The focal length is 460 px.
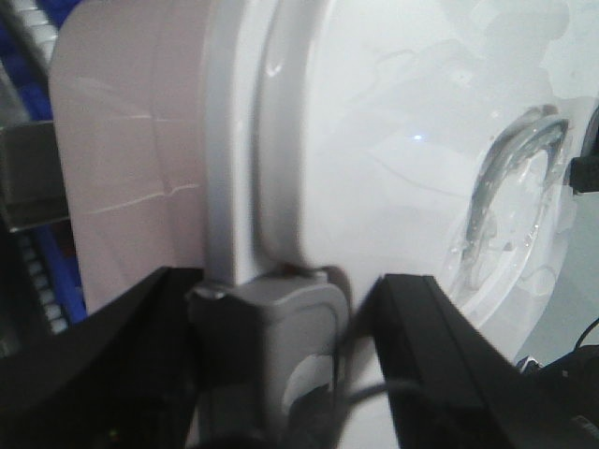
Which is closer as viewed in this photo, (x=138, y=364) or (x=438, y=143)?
(x=138, y=364)

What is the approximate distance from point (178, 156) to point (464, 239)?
10.8cm

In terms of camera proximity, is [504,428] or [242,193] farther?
[242,193]

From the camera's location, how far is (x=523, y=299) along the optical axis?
0.257 metres

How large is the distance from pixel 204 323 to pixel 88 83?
2.66 inches

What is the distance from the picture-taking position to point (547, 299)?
0.995ft

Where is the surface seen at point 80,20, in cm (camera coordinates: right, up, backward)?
(-5.5, 4.9, -12.4)

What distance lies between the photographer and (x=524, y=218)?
204mm

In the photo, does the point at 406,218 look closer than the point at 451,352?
No

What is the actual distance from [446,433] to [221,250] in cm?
5.1

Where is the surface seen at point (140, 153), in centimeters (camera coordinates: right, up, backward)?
(-3.3, 1.1, -10.5)

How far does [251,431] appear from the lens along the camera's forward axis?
93mm

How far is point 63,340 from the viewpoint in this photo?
7.6cm

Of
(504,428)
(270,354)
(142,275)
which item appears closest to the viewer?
(504,428)

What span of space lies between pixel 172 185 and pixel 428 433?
6.6 cm

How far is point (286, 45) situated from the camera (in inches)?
3.28

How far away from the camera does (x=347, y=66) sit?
9.0cm

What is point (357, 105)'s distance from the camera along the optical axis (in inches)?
3.75

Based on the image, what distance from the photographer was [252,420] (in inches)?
3.62

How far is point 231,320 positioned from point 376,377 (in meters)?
0.060

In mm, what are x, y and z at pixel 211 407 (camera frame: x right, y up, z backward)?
(-16, -42, -97)

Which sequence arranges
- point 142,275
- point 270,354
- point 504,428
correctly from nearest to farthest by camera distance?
point 504,428
point 270,354
point 142,275

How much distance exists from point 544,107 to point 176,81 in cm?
14.3
